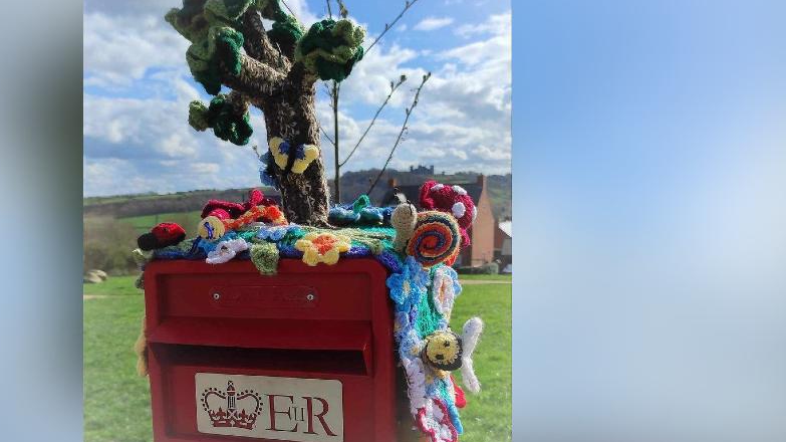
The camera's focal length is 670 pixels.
From the viewpoint of this photo, the multicolored crochet blanket seen at column 407, row 287 is 28.2in away.
The range from the camera to the red postbox seen at column 277, row 377 is 29.1in.
A string stretched from the red postbox seen at column 277, row 377 to the multicolored crochet blanket seen at column 407, row 287 would measure 6.9in.
